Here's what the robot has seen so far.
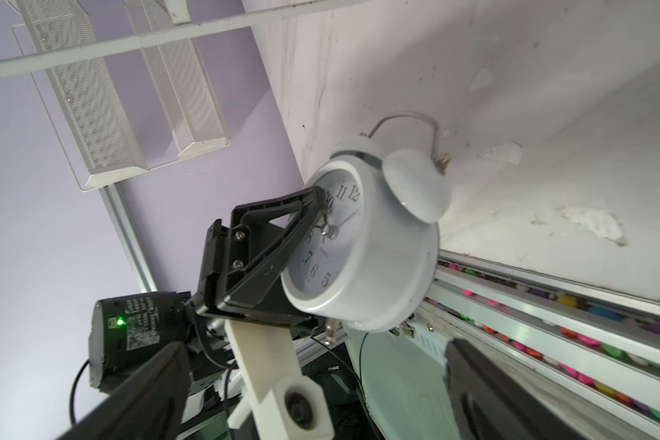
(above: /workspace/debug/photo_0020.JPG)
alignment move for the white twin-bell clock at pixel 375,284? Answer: Right by 2.7 centimetres and up by 0.4 centimetres.
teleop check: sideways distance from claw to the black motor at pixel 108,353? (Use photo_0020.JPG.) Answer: Left by 13.7 centimetres.
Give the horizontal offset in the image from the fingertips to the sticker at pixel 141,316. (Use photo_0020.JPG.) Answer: Left by 12.7 centimetres.
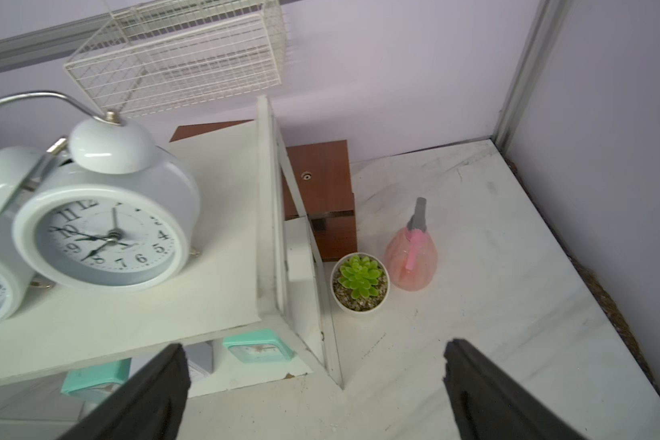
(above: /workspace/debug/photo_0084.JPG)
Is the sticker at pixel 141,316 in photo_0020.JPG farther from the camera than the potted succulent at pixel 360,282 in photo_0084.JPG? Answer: No.
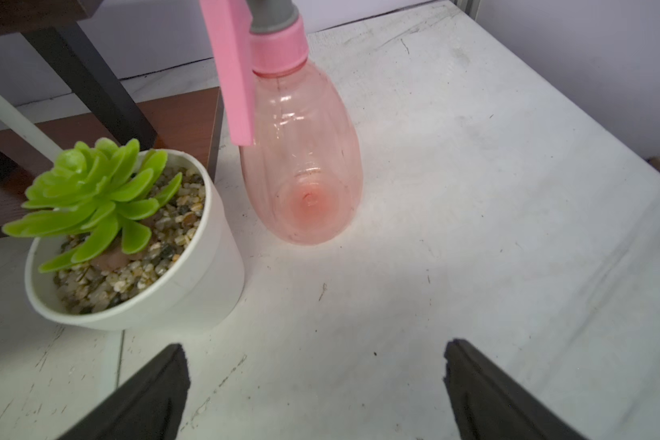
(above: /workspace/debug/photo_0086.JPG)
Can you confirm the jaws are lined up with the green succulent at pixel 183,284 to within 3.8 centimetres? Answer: No.
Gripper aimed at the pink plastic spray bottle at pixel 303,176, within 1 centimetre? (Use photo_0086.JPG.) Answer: No.
